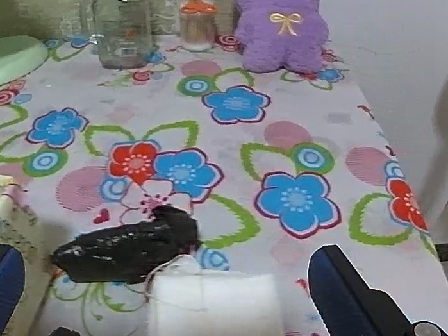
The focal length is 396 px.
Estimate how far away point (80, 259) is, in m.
0.275
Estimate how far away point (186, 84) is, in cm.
53.5
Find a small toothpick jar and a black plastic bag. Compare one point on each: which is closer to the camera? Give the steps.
Small toothpick jar: at (198, 24), depth ≈ 59.3 cm
Black plastic bag: at (131, 249), depth ≈ 27.4 cm
Compare the depths: 27.4 < 59.3
Closer: black plastic bag
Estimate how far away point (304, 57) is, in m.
0.530
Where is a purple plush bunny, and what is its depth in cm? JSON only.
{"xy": [278, 11], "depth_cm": 52.0}
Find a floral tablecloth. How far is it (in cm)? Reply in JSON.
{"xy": [169, 114], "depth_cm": 47.8}
